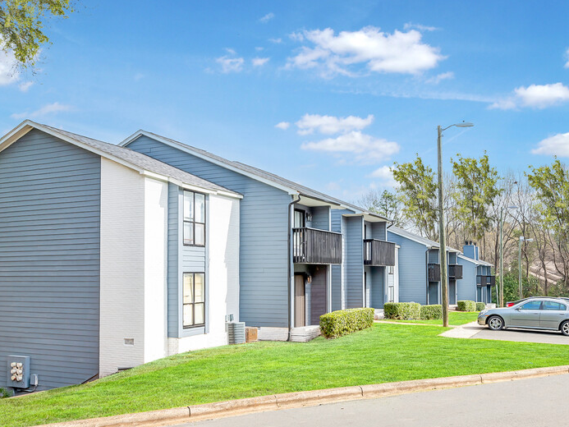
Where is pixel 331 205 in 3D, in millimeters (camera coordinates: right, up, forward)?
(2031, 335, 23148)

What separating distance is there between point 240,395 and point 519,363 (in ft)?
23.5

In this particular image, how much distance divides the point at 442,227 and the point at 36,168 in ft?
50.4

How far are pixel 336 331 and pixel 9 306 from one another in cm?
1110

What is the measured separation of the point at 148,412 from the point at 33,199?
12451 mm

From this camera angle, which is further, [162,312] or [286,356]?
[162,312]

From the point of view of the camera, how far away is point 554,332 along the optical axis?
2032 centimetres

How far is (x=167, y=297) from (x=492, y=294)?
159 ft

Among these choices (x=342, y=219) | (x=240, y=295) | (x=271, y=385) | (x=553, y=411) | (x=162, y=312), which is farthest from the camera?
(x=342, y=219)

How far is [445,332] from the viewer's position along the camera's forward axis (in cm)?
2045

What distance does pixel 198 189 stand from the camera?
59.2 feet

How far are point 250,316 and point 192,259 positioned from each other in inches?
153

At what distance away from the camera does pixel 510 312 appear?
21049 millimetres

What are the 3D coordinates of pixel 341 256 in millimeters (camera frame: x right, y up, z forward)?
(2617, -1959, 24257)

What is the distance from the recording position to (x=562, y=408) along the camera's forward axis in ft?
28.0

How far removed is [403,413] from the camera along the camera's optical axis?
8.36 m

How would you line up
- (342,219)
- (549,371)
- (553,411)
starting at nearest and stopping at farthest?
1. (553,411)
2. (549,371)
3. (342,219)

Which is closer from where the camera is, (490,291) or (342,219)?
(342,219)

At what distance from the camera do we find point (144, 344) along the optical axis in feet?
51.7

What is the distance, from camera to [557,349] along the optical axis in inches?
590

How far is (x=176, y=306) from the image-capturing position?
55.6 feet

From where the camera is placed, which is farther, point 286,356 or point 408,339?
point 408,339

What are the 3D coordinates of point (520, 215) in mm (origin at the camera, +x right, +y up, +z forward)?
(28012, -241, 62402)
